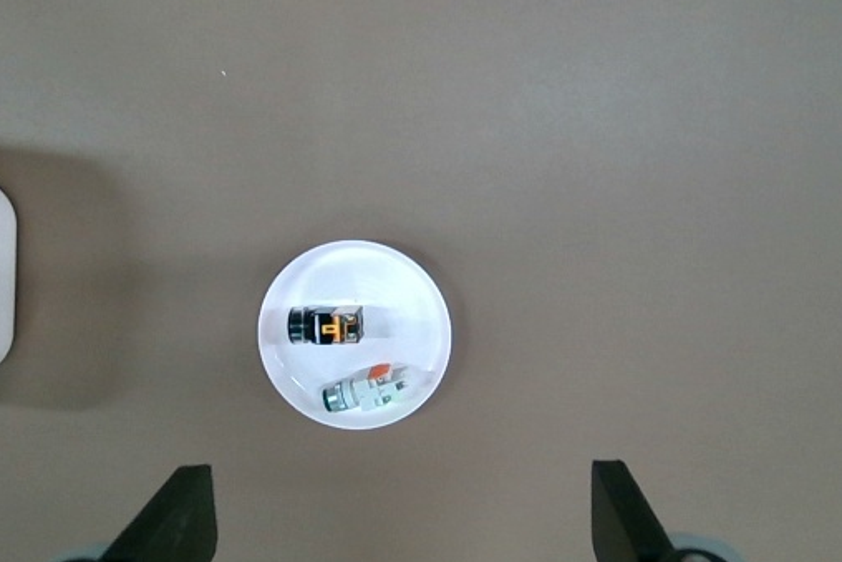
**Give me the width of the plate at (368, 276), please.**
About 0.18 metres

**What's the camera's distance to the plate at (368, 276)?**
About 0.62 metres

